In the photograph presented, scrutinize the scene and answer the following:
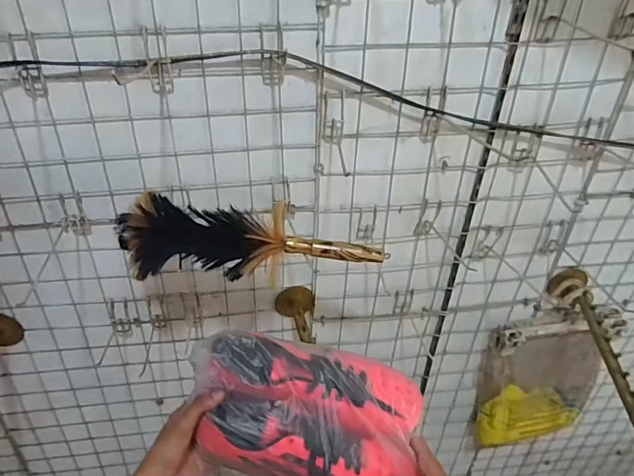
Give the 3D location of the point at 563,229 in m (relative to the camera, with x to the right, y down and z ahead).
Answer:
(0.423, -0.015, 0.835)

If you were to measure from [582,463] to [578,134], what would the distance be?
1.041m

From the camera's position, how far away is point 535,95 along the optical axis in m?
0.679

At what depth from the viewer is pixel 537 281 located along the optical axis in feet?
2.972

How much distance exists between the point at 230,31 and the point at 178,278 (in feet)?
1.284

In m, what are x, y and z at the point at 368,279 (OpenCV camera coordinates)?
(0.088, 0.072, 0.819)

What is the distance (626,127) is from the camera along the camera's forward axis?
2.426 ft

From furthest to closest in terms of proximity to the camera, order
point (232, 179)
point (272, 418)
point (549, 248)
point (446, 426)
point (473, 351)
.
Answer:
point (446, 426)
point (473, 351)
point (549, 248)
point (232, 179)
point (272, 418)

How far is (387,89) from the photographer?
630 millimetres

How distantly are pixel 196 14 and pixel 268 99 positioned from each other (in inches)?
5.31

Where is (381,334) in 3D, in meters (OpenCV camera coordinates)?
(0.122, 0.186, 0.903)

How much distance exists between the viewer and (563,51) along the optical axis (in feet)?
2.131

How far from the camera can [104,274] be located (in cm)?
71.8

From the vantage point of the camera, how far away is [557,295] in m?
0.904

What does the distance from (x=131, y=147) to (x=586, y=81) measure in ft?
2.096

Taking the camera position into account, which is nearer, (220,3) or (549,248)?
(220,3)

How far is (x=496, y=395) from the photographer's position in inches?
40.44

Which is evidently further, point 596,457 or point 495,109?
point 596,457

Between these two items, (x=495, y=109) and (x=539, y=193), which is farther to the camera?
(x=539, y=193)

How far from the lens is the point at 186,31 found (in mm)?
545

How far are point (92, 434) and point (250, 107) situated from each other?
2.482 ft

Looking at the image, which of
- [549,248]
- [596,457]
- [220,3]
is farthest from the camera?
[596,457]

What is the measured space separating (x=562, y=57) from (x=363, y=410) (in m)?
0.535
